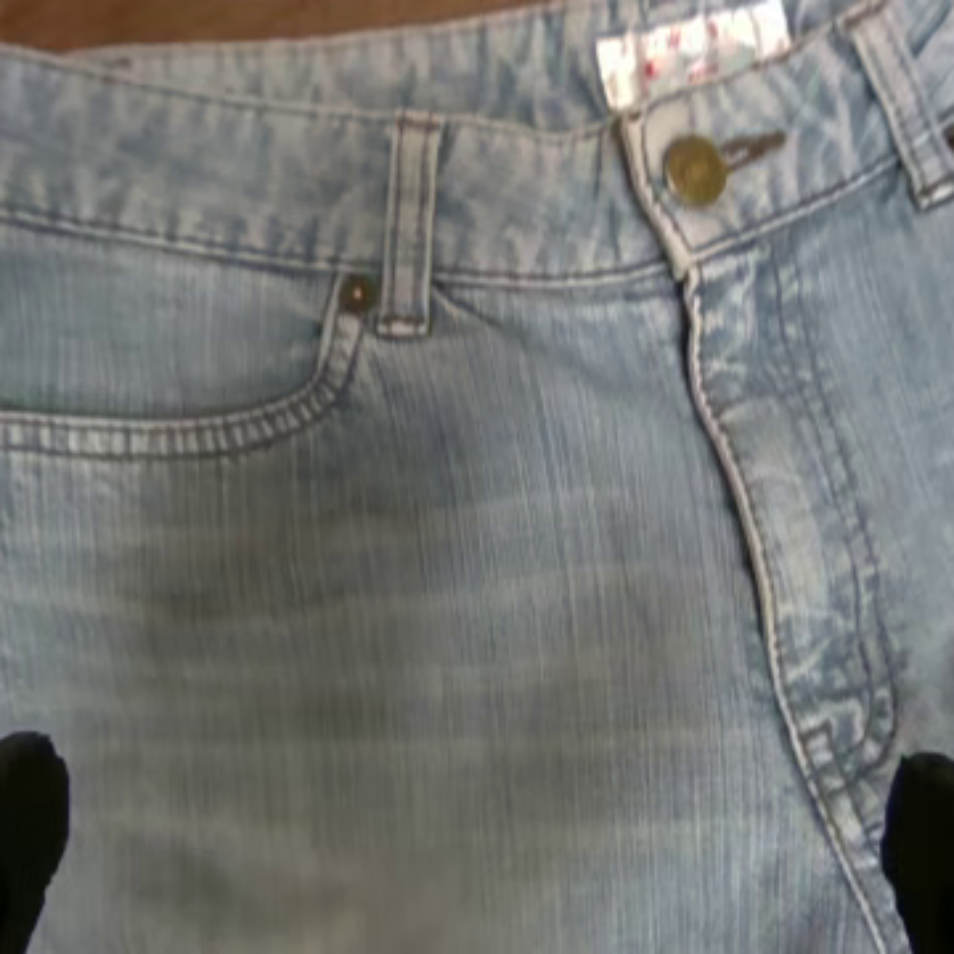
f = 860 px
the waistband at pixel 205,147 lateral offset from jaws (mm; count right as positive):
-76
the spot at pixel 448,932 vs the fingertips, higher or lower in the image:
lower
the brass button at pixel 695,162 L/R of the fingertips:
right
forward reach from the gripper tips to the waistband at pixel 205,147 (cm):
17.9
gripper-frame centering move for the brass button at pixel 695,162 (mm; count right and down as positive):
[56, -48]
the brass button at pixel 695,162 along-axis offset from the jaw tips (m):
0.169
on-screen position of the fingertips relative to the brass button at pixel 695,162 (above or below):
below
